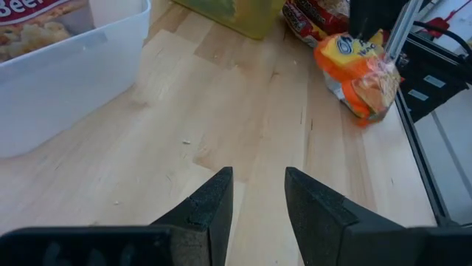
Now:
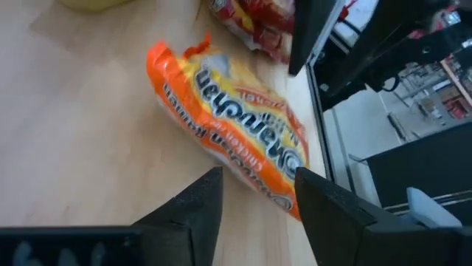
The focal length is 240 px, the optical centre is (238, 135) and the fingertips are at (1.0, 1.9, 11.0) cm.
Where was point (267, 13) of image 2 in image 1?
[339, 25]
